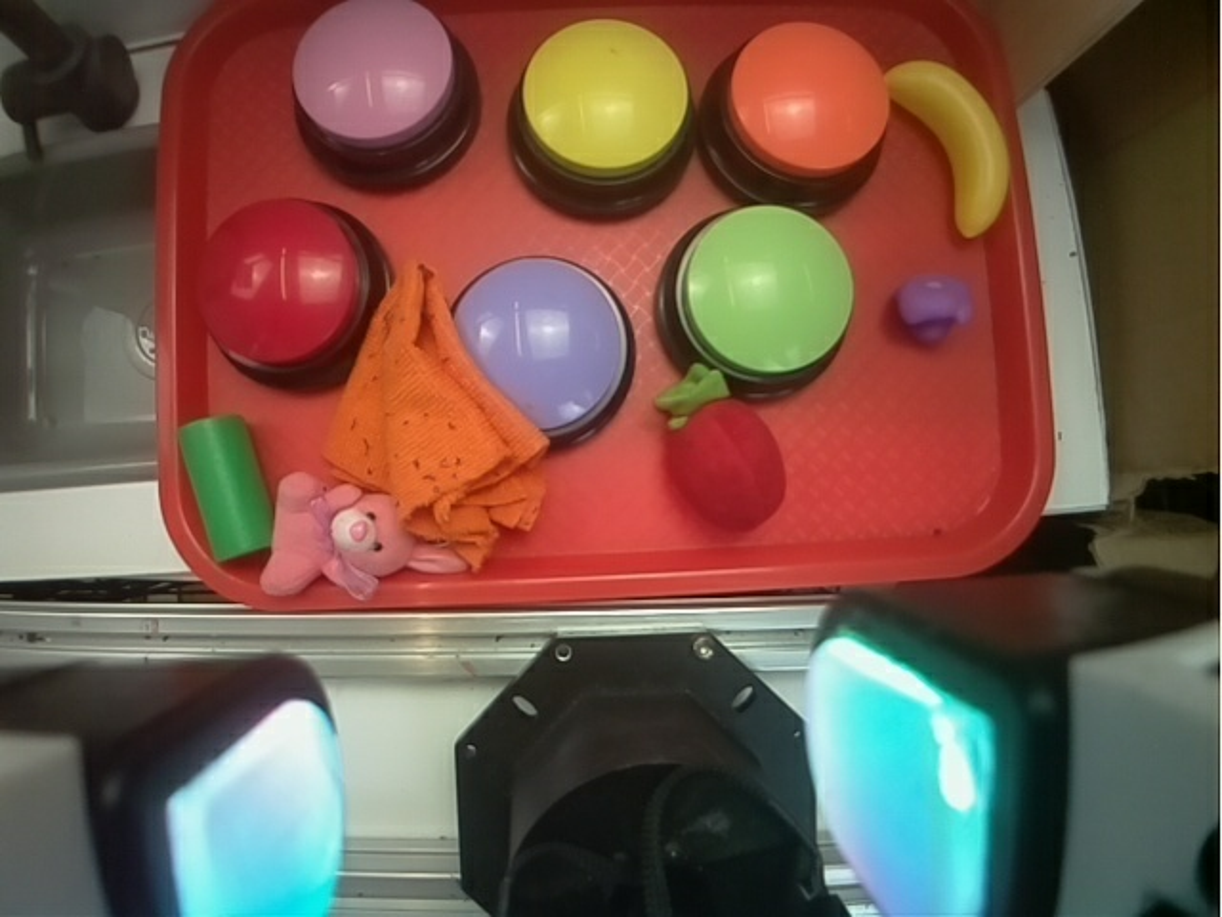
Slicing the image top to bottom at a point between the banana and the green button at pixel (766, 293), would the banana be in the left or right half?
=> Right.
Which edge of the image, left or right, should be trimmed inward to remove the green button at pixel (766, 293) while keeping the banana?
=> Left.
